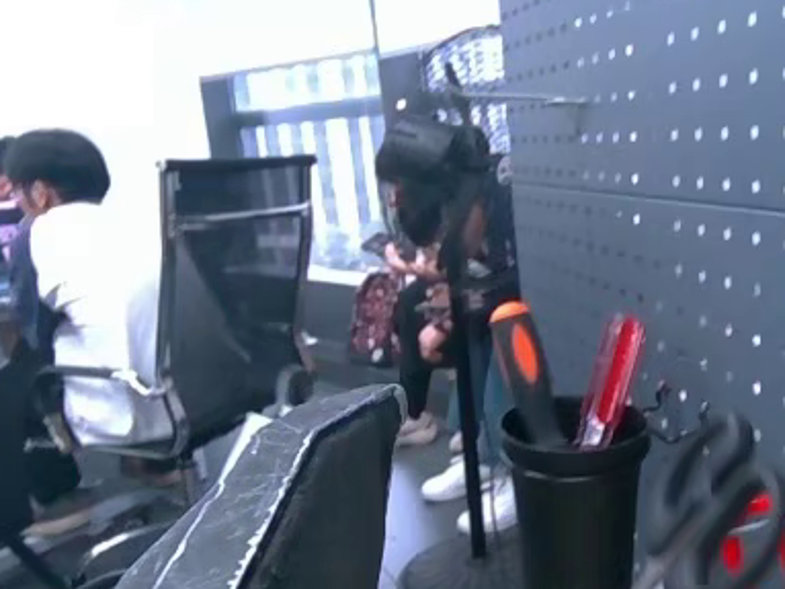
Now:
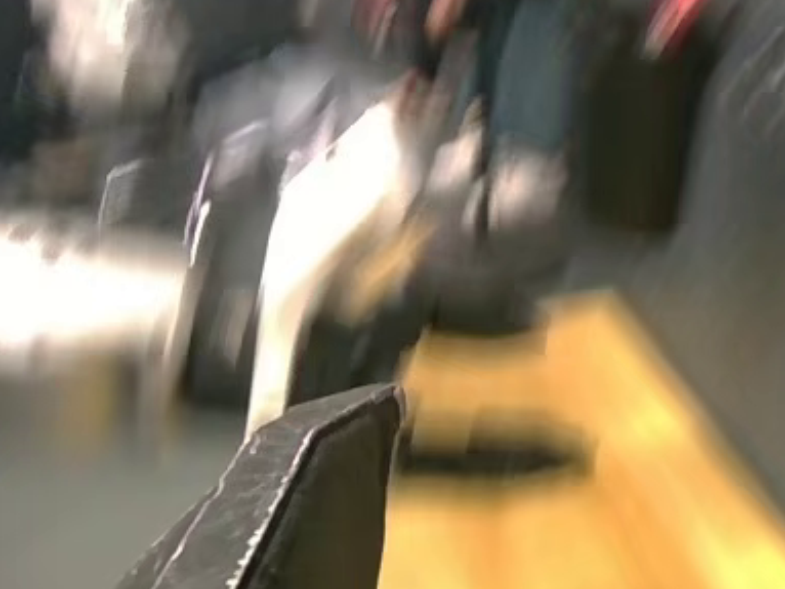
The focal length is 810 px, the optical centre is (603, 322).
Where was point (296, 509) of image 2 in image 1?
on the gripper
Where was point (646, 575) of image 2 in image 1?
out of view
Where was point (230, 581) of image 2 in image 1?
on the gripper
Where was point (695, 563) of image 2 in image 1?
out of view
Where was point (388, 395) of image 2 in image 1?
on the gripper
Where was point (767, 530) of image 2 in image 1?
out of view
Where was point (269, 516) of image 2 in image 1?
on the gripper
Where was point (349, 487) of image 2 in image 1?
on the gripper
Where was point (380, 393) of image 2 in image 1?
on the gripper
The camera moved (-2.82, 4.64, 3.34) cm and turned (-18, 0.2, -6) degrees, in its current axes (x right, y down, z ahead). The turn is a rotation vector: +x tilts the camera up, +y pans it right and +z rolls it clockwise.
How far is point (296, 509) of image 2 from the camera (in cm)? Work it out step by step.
Match in image 1: it moves with the camera, so can't triangulate
Estimated depth ≈ 7.0 cm
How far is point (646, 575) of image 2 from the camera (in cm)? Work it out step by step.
Match in image 1: out of view, so can't triangulate
Estimated depth ≈ 45.8 cm
